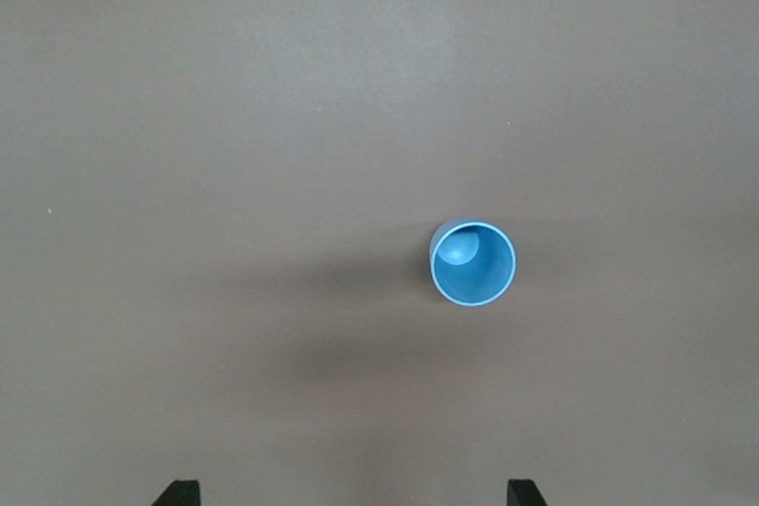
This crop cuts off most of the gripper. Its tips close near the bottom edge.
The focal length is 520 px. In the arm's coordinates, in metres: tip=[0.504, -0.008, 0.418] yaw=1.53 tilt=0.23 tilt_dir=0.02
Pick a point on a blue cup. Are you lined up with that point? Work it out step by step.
Blue cup: at (471, 255)
Spot straight below the gripper: (372, 232)
Error right in the picture ≈ 0.107 m
Error up in the picture ≈ -0.026 m
Picture right, in the arm's axes = (cos(yaw), sin(yaw)) = (cos(1.53), sin(1.53)) = (0.041, 0.999)
Picture up, in the arm's axes = (-sin(yaw), cos(yaw)) = (-0.999, 0.041)
Move = error right × picture right + error up × picture up = 0.107 × (0.041, 0.999) + (-0.026) × (-0.999, 0.041) = (0.030, 0.106) m
Target = tip + move = (0.504, -0.008) + (0.030, 0.106) = (0.534, 0.098) m
Length of the move = √(0.030² + 0.106²) = 0.110 m
Lined up (within 0.02 m)? 0.110 ≥ 0.02, so no
